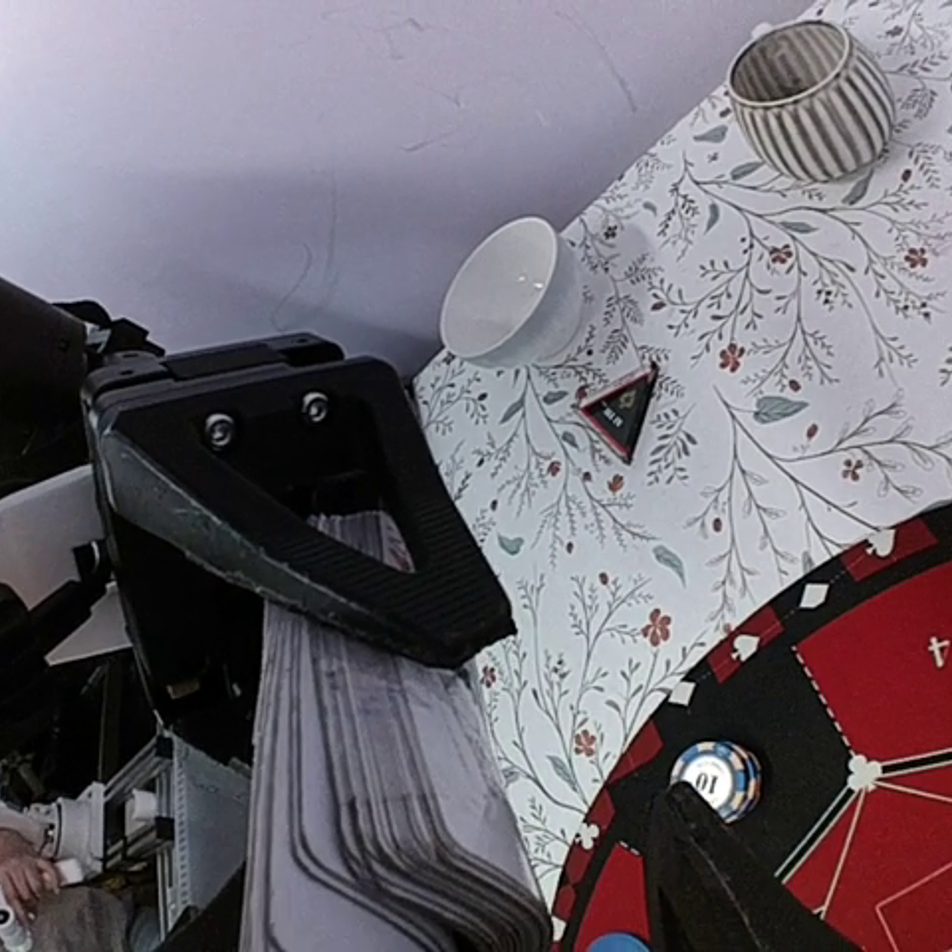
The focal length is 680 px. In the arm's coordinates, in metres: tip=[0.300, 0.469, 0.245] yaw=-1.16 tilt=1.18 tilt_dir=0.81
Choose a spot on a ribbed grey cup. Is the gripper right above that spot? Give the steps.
Ribbed grey cup: pixel (812, 98)
Where the gripper would land: (496, 818)
Error right in the picture: about 0.107 m
Error up in the picture: about 0.325 m
Picture right, in the arm's axes = (cos(yaw), sin(yaw)) = (cos(-1.16), sin(-1.16)) = (0.399, -0.917)
Picture up, in the arm's axes = (-sin(yaw), cos(yaw)) = (0.917, 0.399)
Move = error right * picture right + error up * picture up = 0.107 * (0.399, -0.917) + 0.325 * (0.917, 0.399) = (0.341, 0.032) m
New position = tip + move = (0.300, 0.469) + (0.341, 0.032) = (0.641, 0.501) m
Length of the move = sqrt(0.341^2 + 0.032^2) = 0.342 m
Lined up (within 0.02 m)? 0.342 >= 0.02, so no
